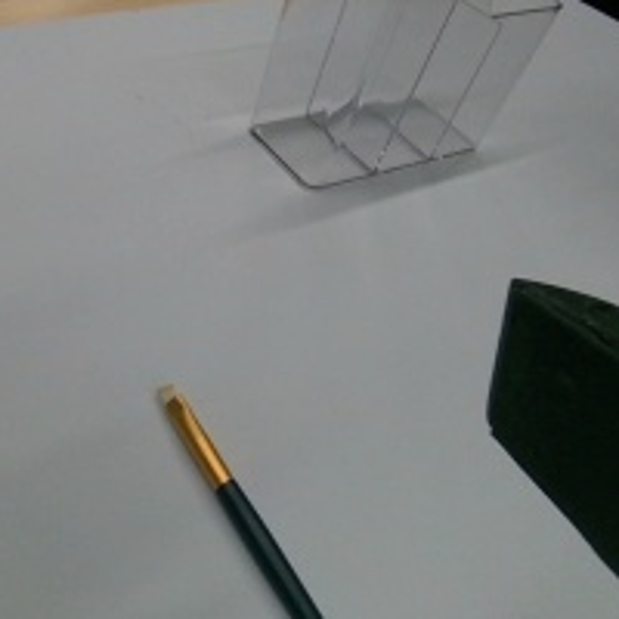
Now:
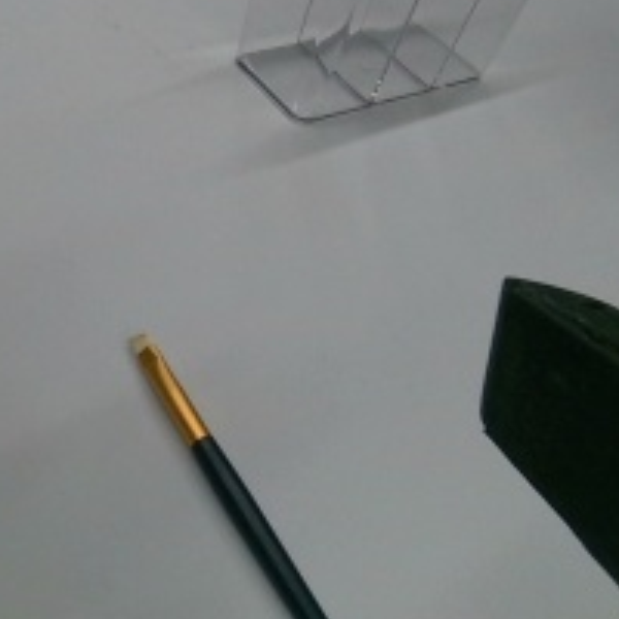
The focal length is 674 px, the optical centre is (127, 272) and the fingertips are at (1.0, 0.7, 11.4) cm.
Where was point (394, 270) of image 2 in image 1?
[399, 327]
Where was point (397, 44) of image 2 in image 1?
[400, 118]
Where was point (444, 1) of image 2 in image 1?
[443, 79]
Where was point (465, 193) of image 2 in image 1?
[464, 256]
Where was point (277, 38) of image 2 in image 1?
[288, 110]
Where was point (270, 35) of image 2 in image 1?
[282, 107]
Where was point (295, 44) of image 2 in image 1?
[304, 116]
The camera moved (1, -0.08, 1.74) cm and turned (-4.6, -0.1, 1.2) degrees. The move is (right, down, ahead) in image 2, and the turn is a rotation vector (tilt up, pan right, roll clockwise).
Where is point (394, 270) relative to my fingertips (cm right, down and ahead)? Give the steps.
Same point in image 1: (399, 327)
Lens distortion: small
Corrected for the turn = (399, 327) rotated by (4.6, 0.1, -1.2) degrees = (400, 267)
Shift in x = 400 − 394 = 6 px, too small to triangulate
Depth by eye ≈ 25.6 cm
Right of the camera = (x − centre x) × depth / focal length = (394 − 127) × 25.6 / 674 = 10.1 cm
Down from the camera = (y − centre y) × depth / focal length = (270 − 272) × 25.6 / 674 = -0.1 cm
From the fingertips = (right, down, depth) − fingertips = (10.1, -0.1, 25.6) − (1.0, 0.7, 11.4) = (9.1, -0.8, 14.2) cm
Between the fingers? no
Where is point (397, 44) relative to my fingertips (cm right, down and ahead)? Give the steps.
Same point in image 1: (400, 118)
Lens distortion: small, but the shift is too small to rely on once the turn is undone
Depth by eye ≈ 29.8 cm
Right of the camera = (x − centre x) × depth / focal length = (397 − 127) × 29.8 / 674 = 11.9 cm
Down from the camera = (y − centre y) × depth / focal length = (44 − 272) × 29.8 / 674 = -10.1 cm
From the fingertips = (right, down, depth) − fingertips = (11.9, -10.1, 29.8) − (1.0, 0.7, 11.4) = (10.9, -10.8, 18.4) cm
Between the fingers? no
